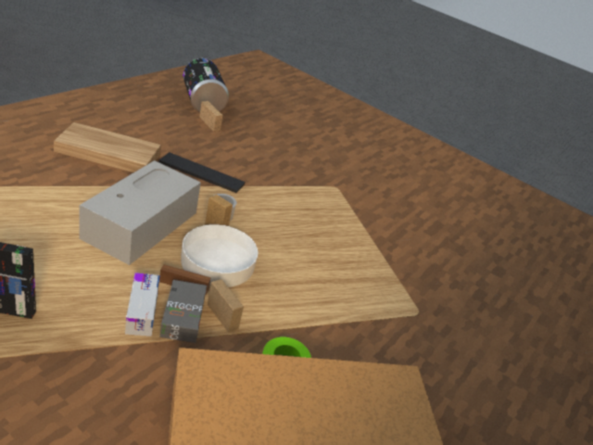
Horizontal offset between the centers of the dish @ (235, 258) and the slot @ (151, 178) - 14.4 cm
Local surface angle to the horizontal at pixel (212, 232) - 89 deg
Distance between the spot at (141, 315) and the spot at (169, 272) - 8.9 cm
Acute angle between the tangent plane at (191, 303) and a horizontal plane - 0 deg
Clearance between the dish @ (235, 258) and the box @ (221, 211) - 0.7 cm
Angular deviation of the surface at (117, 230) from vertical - 1 deg
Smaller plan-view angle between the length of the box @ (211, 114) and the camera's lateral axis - 55 deg
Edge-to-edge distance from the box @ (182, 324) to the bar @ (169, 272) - 0.6 cm
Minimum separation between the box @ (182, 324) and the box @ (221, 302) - 0.4 cm
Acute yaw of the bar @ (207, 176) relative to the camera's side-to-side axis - 20 deg
